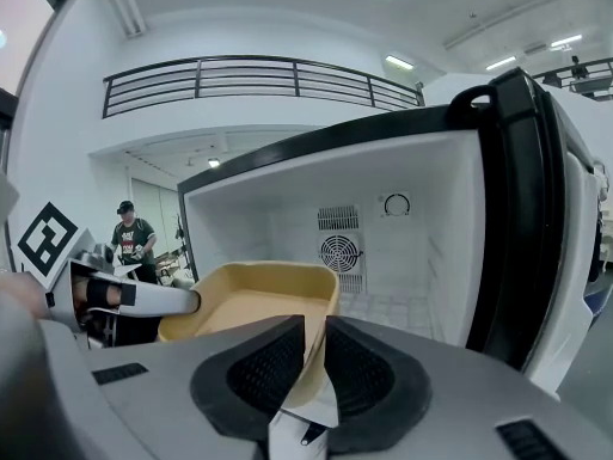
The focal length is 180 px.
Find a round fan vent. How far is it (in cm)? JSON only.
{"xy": [341, 253], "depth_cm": 36.6}
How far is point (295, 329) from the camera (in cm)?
9.4
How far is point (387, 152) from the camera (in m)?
0.133
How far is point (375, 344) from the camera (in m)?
0.070
